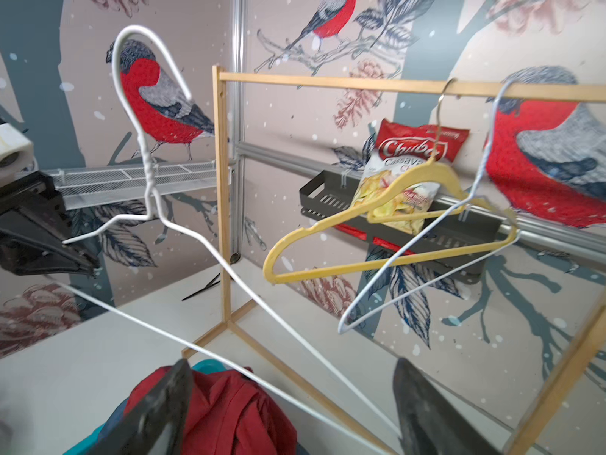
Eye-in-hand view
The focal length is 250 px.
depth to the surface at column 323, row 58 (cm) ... 68.7
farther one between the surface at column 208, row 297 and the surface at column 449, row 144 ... surface at column 208, row 297
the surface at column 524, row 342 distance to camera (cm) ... 58.1
